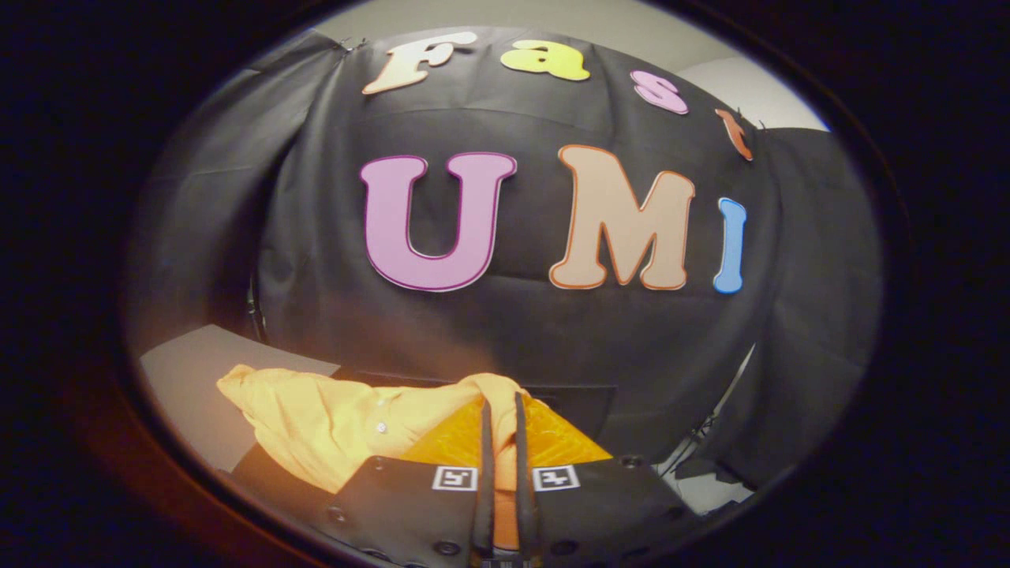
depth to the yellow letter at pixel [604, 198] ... 40.3 cm
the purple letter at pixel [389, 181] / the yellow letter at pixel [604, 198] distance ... 39.3 cm
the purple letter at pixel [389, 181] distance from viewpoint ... 40.3 cm
